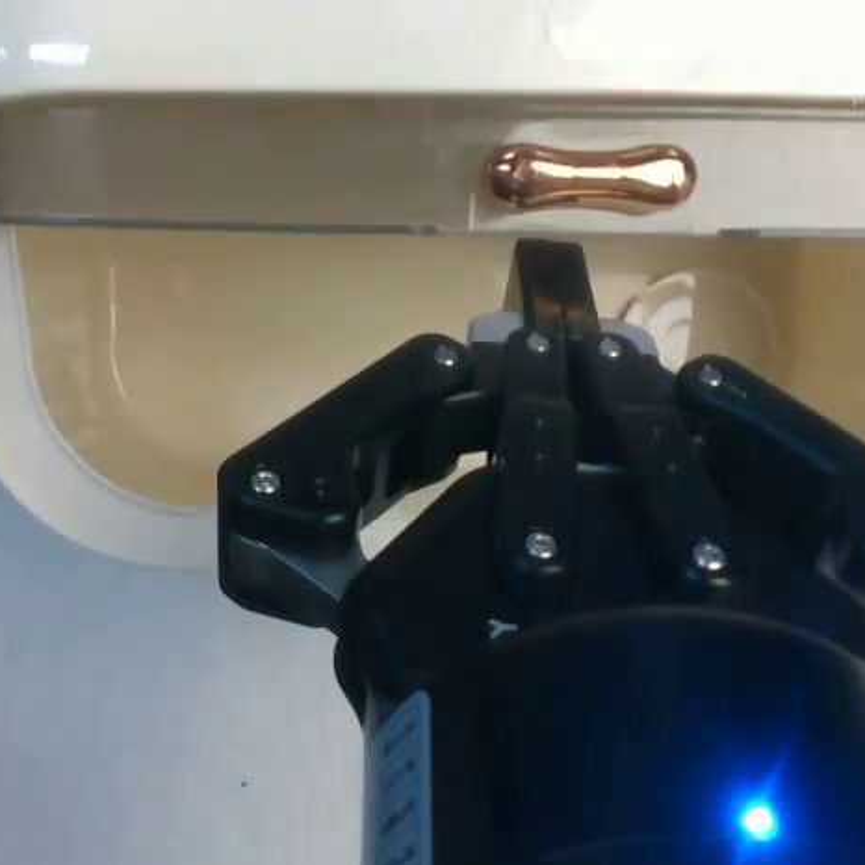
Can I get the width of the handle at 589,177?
12 millimetres

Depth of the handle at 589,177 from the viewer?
241 millimetres

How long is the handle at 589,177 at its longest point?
45 millimetres

